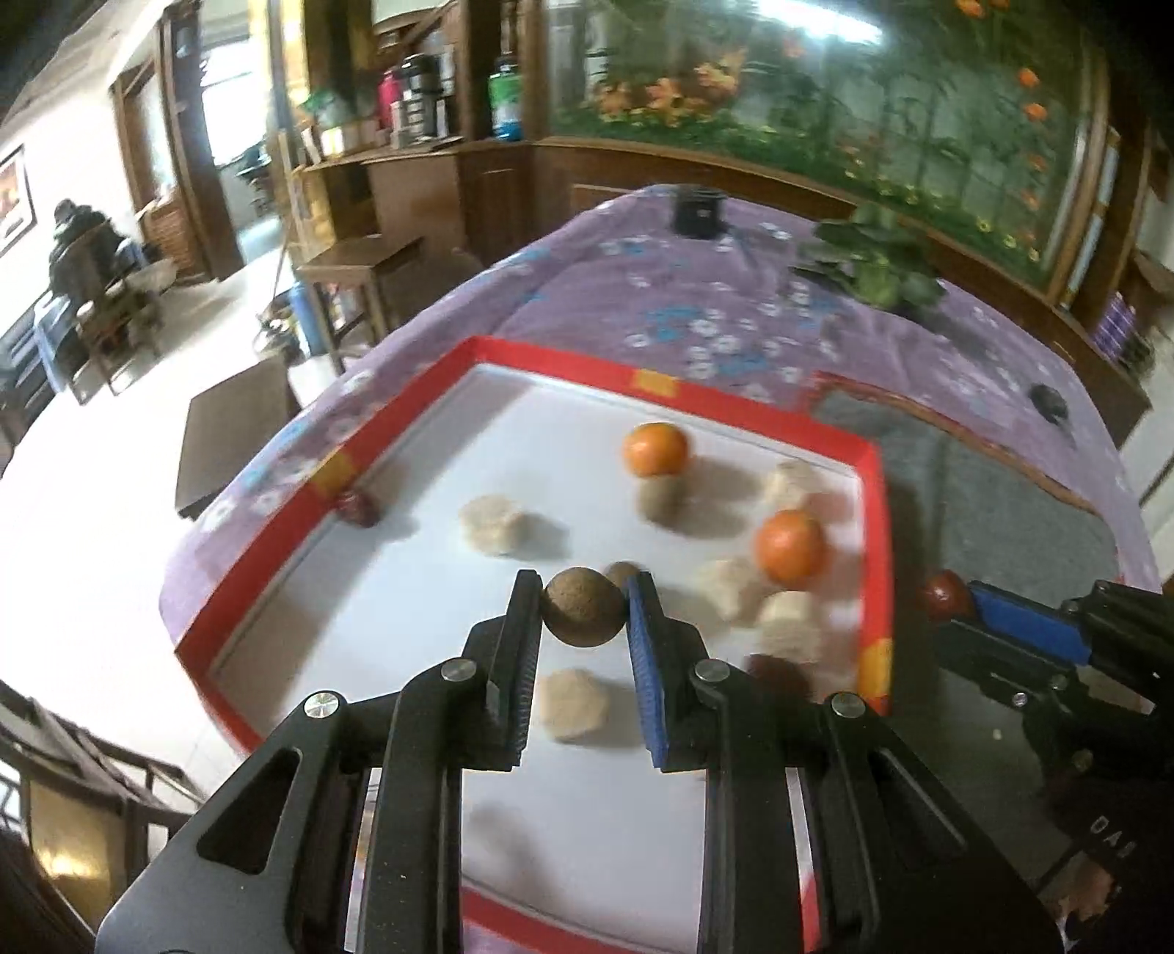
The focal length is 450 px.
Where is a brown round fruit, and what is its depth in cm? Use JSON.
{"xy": [585, 607], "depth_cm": 10.7}
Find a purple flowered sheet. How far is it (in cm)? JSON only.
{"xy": [723, 312], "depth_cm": 36.3}
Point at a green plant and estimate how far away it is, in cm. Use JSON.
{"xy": [870, 256], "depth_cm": 36.2}
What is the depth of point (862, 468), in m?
0.22
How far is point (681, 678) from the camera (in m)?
0.08
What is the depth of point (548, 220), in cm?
137.1
